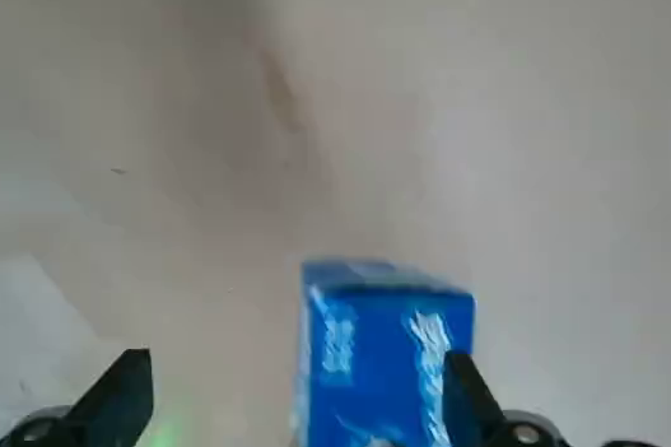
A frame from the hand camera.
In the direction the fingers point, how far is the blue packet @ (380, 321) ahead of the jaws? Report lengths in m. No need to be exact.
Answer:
Roughly 0.04 m
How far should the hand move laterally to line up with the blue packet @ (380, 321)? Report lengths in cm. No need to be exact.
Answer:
Right 3 cm
